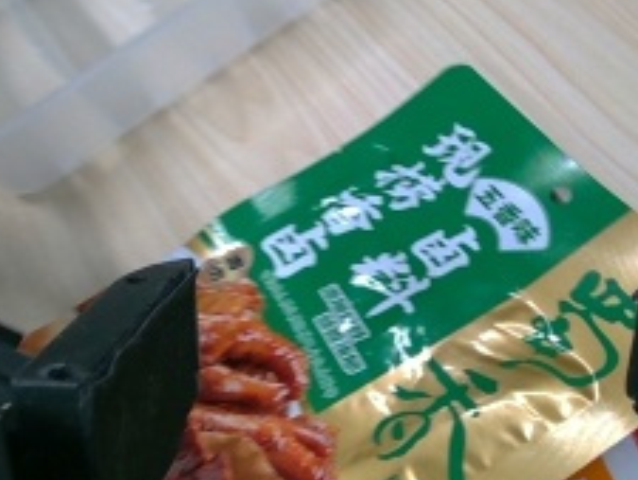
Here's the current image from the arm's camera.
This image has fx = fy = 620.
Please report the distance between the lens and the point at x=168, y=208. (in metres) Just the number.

0.277

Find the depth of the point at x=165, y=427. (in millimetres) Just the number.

85

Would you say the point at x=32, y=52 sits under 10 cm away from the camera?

no

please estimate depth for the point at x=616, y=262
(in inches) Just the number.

8.2

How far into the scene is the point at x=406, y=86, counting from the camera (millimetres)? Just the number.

283

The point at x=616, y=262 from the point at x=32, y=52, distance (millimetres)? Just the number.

299

